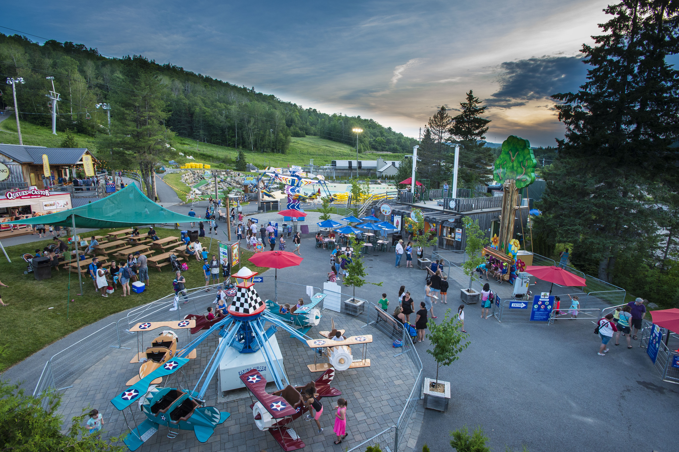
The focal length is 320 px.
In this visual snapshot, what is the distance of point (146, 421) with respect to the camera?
661 cm

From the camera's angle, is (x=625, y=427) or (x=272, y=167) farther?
(x=272, y=167)

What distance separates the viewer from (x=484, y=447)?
4.67 m

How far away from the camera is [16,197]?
20.2 meters

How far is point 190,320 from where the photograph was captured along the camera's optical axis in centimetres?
962

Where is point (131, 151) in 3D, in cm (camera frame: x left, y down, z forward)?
(2045, -731, 3153)

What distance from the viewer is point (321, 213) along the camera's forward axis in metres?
34.3

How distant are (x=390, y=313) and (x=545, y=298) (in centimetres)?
596

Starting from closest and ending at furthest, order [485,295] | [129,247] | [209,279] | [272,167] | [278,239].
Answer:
1. [485,295]
2. [209,279]
3. [129,247]
4. [278,239]
5. [272,167]

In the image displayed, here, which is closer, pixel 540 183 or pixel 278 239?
pixel 278 239

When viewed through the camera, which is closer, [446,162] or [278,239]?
[278,239]

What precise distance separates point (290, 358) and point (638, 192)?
21474 mm

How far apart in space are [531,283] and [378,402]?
12918 mm

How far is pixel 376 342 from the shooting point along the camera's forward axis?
425 inches

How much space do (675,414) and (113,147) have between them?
38717 mm

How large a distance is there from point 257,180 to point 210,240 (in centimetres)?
2352

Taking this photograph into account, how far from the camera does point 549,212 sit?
2240 centimetres

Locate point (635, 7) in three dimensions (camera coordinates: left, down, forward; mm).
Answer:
(-16951, -12502, 18395)

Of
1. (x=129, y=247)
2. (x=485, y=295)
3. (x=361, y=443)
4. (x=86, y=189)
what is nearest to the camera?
(x=361, y=443)

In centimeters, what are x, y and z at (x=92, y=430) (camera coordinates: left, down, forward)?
(483, 401, 627)

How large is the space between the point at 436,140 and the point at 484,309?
42606 mm

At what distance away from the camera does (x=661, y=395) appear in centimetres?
852

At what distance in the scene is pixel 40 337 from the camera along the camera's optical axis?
1059 cm
